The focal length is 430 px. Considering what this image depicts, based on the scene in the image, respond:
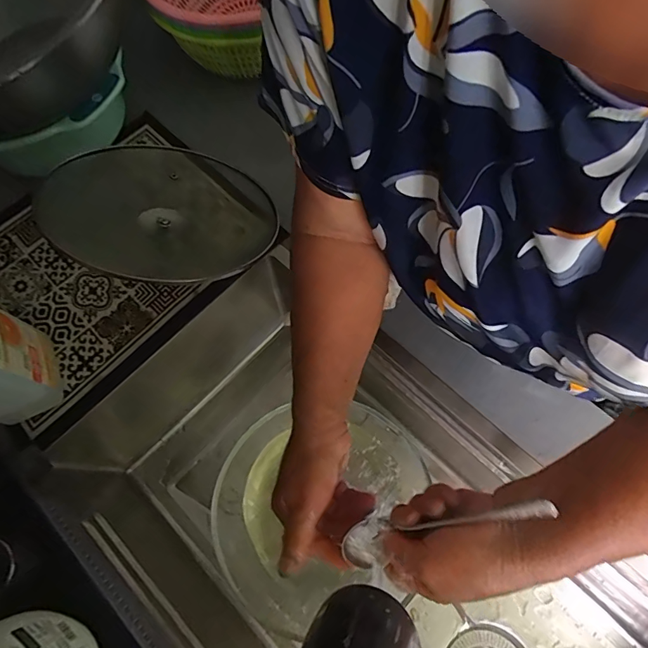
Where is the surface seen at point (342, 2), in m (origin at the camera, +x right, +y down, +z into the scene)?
(0.008, -0.144, 0.193)

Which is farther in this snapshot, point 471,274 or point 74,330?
point 74,330

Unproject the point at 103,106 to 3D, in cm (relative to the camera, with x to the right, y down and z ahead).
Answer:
(-26.8, -26.4, 52.0)

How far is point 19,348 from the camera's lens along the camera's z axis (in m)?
0.432

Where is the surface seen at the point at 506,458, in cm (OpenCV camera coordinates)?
(19.6, 14.3, 45.8)

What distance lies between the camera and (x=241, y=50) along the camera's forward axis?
1.884 feet

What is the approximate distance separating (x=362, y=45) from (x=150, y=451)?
2.010 feet

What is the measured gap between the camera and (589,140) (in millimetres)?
166

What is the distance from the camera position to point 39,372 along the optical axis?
17.50 inches

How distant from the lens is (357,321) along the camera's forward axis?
388 mm

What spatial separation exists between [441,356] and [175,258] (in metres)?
0.333

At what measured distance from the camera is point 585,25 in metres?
0.147

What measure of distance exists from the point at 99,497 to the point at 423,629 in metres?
0.471

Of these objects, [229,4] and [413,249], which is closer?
[413,249]

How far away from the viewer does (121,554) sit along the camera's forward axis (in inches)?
17.99

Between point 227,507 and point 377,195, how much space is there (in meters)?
0.436

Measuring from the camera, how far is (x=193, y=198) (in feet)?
1.867

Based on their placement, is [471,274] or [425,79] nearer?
[425,79]

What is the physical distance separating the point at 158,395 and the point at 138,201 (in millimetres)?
251

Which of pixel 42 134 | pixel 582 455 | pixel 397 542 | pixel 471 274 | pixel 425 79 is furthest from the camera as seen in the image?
pixel 42 134

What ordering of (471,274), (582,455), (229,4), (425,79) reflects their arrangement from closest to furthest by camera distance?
1. (425,79)
2. (471,274)
3. (582,455)
4. (229,4)

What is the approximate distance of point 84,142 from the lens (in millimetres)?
550

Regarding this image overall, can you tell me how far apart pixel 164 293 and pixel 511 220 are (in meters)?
0.419
